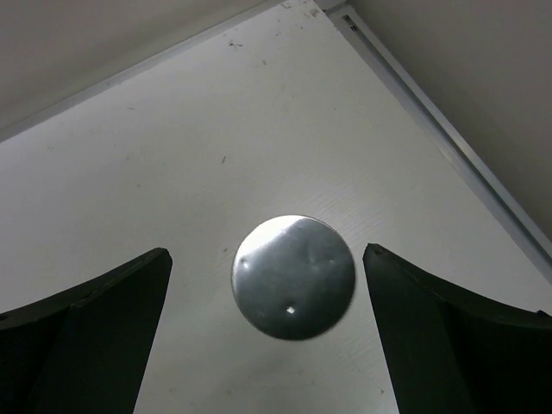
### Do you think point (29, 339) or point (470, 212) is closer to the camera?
Between point (29, 339) and point (470, 212), the one closer to the camera is point (29, 339).

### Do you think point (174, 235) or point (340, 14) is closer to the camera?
Between point (174, 235) and point (340, 14), the one closer to the camera is point (174, 235).

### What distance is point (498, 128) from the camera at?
From where the picture was taken, point (498, 128) is about 32.6 centimetres away.

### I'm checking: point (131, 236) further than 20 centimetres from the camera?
yes

